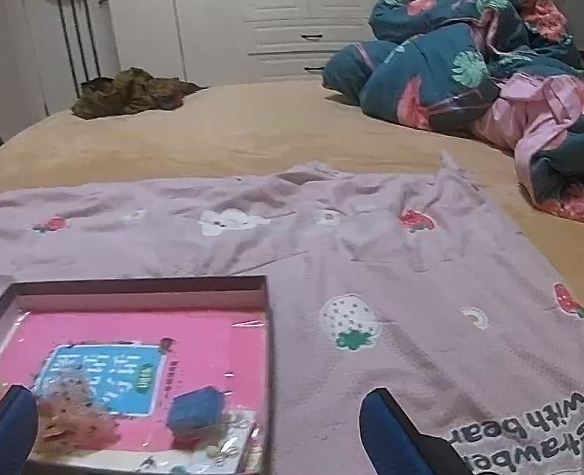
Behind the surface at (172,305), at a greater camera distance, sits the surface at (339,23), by 202.0cm.
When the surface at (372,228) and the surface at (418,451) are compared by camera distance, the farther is the surface at (372,228).
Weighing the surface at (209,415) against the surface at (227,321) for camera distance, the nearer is the surface at (209,415).
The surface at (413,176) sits 75.8cm from the camera.
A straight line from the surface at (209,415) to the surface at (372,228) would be 35.6cm long.
